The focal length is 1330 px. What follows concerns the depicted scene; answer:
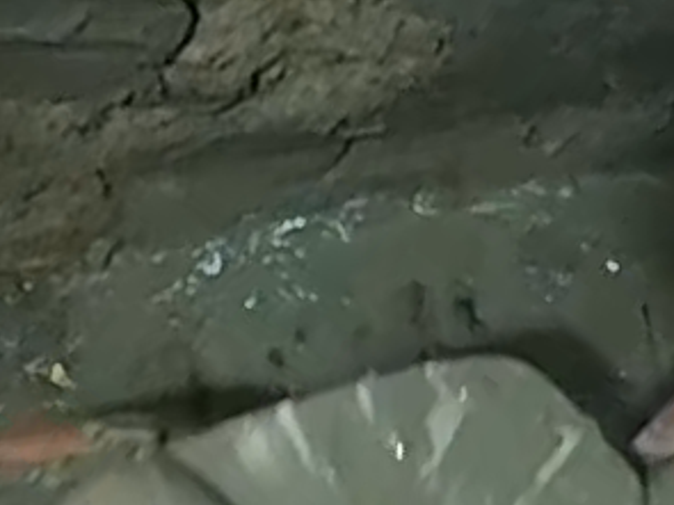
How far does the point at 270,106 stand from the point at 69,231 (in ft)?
0.464

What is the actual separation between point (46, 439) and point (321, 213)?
0.263 meters

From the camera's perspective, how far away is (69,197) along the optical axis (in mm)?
682

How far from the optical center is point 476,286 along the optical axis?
2.294 feet

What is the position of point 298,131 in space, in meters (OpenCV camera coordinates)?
(-0.018, -0.058, 0.647)

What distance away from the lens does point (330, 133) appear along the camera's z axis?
0.654 metres

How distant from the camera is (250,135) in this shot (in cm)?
64.9

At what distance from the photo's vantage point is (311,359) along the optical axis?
2.287 feet

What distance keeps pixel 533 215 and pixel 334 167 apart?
11.1cm

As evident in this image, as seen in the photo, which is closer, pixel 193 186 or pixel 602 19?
pixel 602 19

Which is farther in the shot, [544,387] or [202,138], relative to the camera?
[202,138]

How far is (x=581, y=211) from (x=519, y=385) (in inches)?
12.12

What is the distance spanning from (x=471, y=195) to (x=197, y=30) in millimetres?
223

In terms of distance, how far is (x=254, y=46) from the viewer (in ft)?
1.862

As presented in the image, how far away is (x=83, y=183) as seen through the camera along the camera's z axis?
0.673 metres

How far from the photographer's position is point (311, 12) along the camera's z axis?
21.58 inches

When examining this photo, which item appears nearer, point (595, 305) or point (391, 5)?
point (391, 5)

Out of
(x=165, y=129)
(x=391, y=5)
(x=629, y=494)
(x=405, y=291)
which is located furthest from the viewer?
(x=405, y=291)

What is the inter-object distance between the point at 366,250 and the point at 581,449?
328 millimetres

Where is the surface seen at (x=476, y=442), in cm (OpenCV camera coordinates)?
(4.2, 5.7, 39.9)

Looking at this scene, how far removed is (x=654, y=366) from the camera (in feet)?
2.191

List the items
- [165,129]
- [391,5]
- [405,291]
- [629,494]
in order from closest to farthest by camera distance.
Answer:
[629,494], [391,5], [165,129], [405,291]

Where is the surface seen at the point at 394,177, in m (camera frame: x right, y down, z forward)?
(0.030, -0.039, 0.694)
